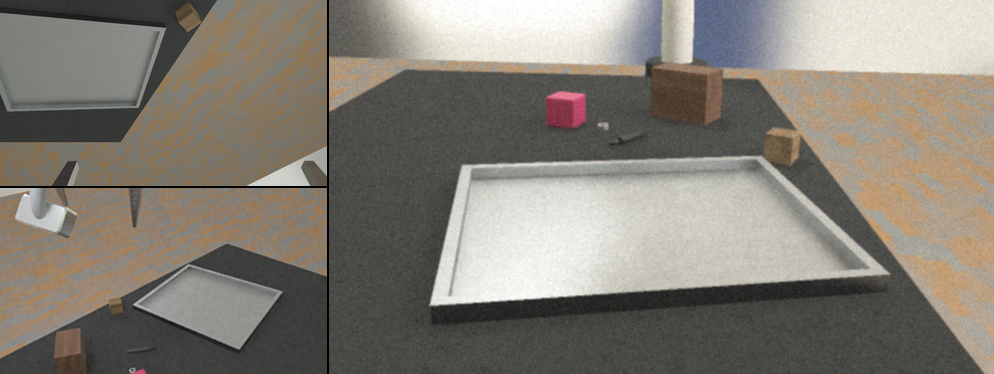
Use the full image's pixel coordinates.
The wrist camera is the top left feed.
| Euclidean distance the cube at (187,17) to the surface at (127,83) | 19.0 centimeters |
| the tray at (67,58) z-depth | 39.1 centimeters |
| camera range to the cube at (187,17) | 34.3 centimeters |
